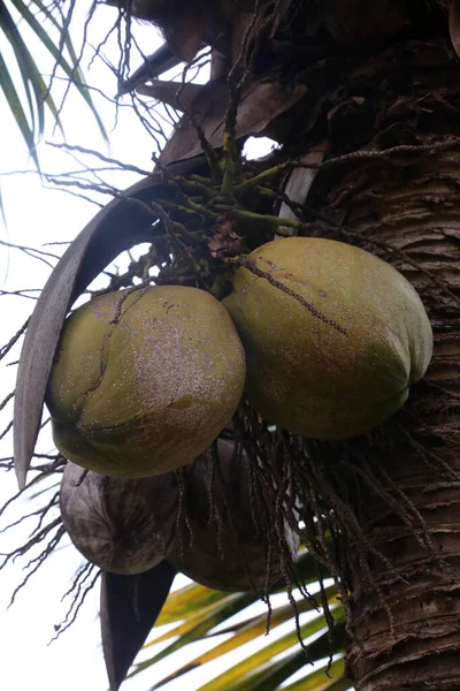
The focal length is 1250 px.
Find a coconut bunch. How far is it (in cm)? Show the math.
Position in the image: (199, 358)
Edges: (47, 403), (423, 310)
Size in the image = sqrt((423 - 47)**2 + (403 - 310)**2) = 387 px
Actual size ~ 41.7 cm
Distance from the camera = focal length * actual size / size in the image = 1250 * 41.7 / 387 = 134.7 cm
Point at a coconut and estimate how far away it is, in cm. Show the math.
Position in the image: (327, 336)
Edges: (258, 249), (389, 415)
Size in the image = sqrt((389 - 258)**2 + (415 - 249)**2) = 211 px
Actual size ~ 23.1 cm
Distance from the camera = focal length * actual size / size in the image = 1250 * 23.1 / 211 = 136.8 cm
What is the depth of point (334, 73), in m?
1.688
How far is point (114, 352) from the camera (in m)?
1.318
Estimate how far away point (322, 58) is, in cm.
169.0
